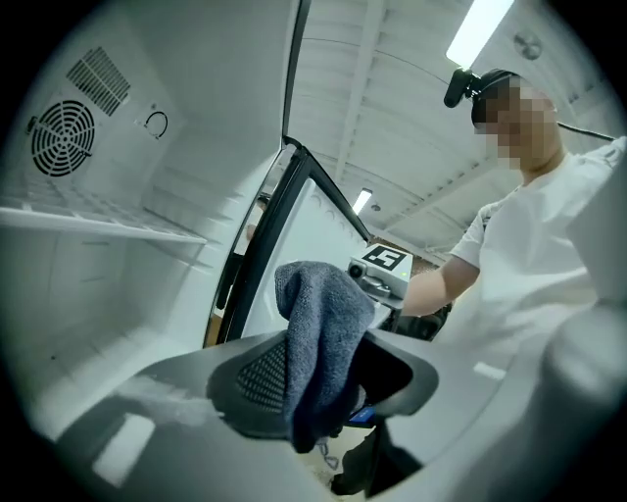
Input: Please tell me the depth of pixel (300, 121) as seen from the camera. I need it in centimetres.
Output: ~179.0 cm
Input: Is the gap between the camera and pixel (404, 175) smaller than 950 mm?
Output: No
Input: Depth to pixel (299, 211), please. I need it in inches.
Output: ~10.0 in
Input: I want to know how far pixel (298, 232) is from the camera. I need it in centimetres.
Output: ~29.1 cm
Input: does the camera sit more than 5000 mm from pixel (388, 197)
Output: No
